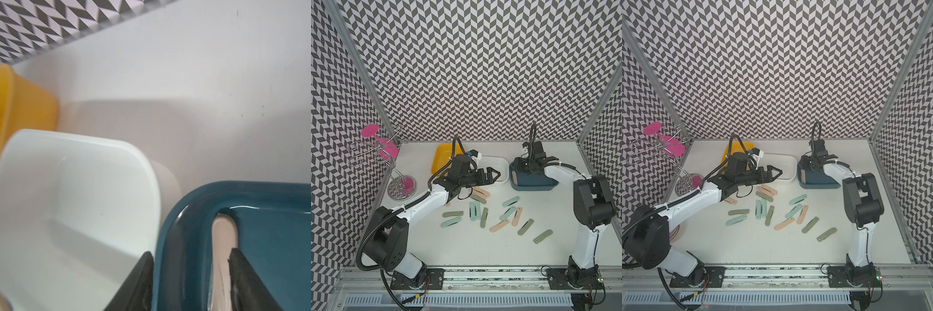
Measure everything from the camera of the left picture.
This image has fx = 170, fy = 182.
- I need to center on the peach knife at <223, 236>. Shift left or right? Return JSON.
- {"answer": "right"}
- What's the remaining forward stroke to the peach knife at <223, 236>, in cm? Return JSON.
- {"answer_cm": 3.8}
